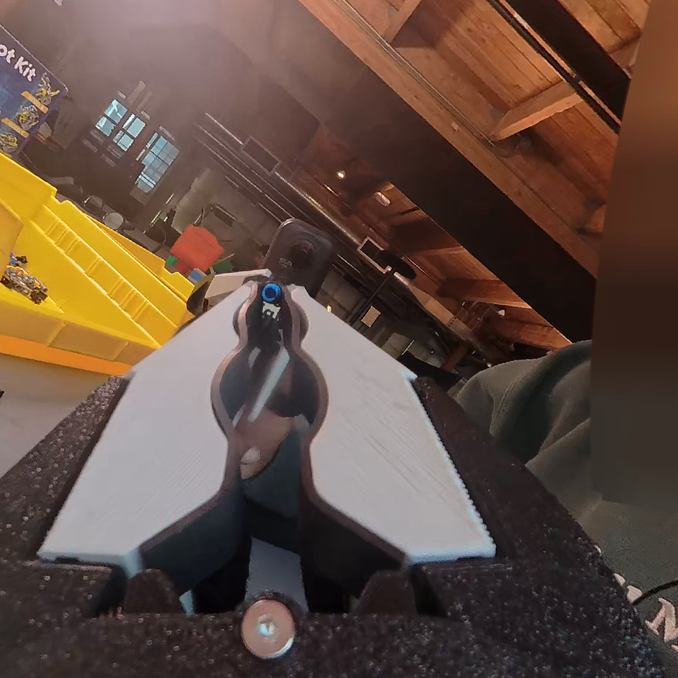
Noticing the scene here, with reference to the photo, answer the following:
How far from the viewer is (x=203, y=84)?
4.627m

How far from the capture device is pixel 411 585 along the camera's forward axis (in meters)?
0.063

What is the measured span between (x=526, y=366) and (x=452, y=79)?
4.261 m

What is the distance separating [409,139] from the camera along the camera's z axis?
4.204 meters

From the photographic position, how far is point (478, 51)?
3702mm

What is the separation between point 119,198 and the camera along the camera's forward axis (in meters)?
4.595

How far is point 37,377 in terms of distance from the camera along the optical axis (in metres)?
0.334

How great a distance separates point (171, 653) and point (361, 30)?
4453 millimetres

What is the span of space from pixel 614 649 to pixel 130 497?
0.216 ft

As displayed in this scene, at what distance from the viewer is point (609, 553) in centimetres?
27.1

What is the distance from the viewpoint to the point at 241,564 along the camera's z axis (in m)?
0.303

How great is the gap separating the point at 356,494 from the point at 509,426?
0.368 metres

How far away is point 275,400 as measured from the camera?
25.6cm

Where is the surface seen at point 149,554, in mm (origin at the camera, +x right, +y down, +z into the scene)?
(-27, 30, 61)

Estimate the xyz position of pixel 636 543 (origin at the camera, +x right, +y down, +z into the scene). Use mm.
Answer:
(152, 108, 265)

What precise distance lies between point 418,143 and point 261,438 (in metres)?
4.384

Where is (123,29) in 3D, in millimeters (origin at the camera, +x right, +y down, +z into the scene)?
(-332, -468, 657)
